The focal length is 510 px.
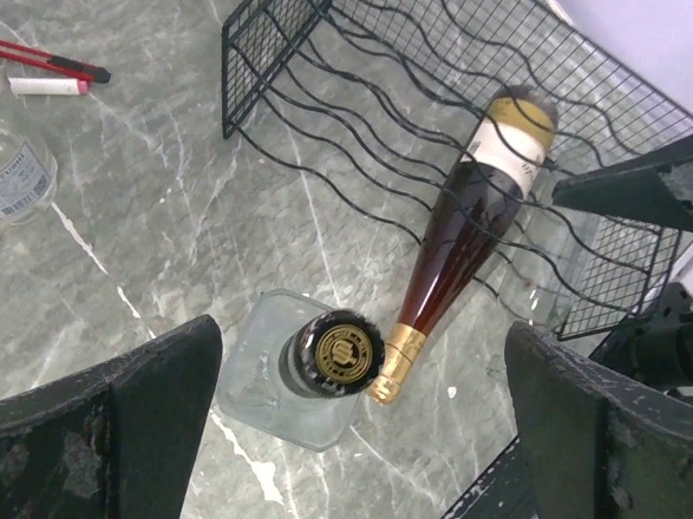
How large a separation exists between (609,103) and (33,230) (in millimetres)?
622

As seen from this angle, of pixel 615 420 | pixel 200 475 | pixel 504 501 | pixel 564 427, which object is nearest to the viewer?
pixel 615 420

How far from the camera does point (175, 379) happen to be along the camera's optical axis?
0.117 metres

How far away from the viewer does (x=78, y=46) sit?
18.06 inches

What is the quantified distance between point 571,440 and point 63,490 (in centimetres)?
8.5

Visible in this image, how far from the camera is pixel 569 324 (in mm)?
507

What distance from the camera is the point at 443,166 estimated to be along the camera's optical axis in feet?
1.698

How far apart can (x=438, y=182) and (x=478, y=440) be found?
0.824 feet

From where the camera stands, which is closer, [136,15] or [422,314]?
[422,314]

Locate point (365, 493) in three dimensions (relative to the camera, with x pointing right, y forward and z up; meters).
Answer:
(0.016, 0.420, -0.195)

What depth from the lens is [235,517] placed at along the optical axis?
0.393m

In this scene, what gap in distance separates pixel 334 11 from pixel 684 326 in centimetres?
46.5

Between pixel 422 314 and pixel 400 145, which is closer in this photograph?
pixel 422 314

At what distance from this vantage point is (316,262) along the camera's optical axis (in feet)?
1.515

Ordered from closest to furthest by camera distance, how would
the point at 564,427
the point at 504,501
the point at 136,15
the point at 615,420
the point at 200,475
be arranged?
the point at 615,420
the point at 564,427
the point at 200,475
the point at 504,501
the point at 136,15

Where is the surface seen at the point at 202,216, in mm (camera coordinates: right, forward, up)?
(-123, 447, 37)

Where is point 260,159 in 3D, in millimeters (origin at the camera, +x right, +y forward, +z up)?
(-78, 473, 91)

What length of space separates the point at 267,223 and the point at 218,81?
14.4 cm

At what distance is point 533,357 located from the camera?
4.59 inches

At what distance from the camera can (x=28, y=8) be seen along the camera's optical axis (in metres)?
0.456

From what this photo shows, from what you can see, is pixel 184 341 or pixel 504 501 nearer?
pixel 184 341

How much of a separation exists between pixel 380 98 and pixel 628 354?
0.364 m

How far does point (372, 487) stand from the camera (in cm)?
42.3
